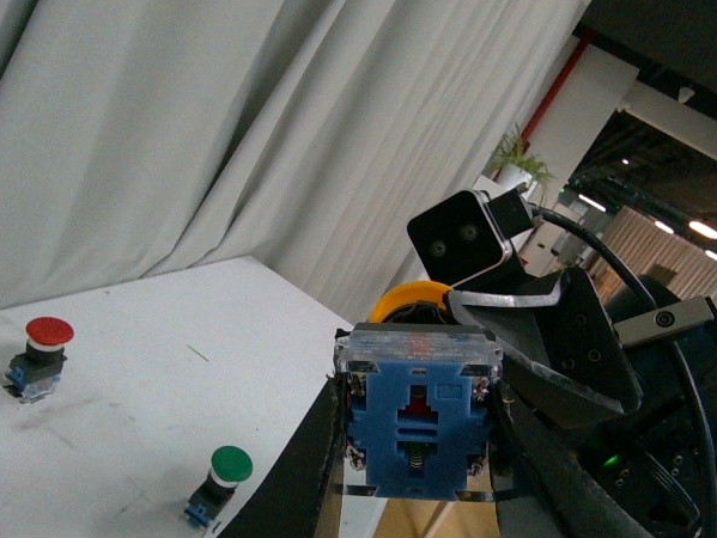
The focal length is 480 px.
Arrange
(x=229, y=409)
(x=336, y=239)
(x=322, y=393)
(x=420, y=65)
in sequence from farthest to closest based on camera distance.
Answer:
(x=336, y=239) > (x=420, y=65) > (x=229, y=409) > (x=322, y=393)

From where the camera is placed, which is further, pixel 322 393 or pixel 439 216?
pixel 439 216

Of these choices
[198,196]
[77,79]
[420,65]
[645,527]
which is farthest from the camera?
[420,65]

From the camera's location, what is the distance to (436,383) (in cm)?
9.2

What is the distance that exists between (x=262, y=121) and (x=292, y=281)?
0.444 metres

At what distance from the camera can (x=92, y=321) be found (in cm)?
60.9

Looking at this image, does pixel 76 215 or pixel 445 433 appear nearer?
pixel 445 433

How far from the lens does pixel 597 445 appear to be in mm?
235

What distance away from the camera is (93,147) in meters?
0.498

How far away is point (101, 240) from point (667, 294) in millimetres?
602

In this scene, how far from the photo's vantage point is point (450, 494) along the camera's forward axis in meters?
0.096

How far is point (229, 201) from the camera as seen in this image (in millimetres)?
775

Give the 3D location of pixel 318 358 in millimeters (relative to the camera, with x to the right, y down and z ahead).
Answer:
(-69, 157, 839)

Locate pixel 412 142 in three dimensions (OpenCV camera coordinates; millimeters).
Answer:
(136, -317, 1205)

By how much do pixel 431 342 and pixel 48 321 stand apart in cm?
46.8

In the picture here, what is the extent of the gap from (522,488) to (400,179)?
50.28 inches

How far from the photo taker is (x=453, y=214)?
22.7cm

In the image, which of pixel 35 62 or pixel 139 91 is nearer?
pixel 35 62

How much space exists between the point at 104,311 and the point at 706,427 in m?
0.659

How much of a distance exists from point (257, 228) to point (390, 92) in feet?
1.188

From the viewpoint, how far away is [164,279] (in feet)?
2.613

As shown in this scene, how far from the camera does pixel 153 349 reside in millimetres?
622

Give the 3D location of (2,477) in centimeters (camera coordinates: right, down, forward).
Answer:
(-28.8, 16.9, 38.4)
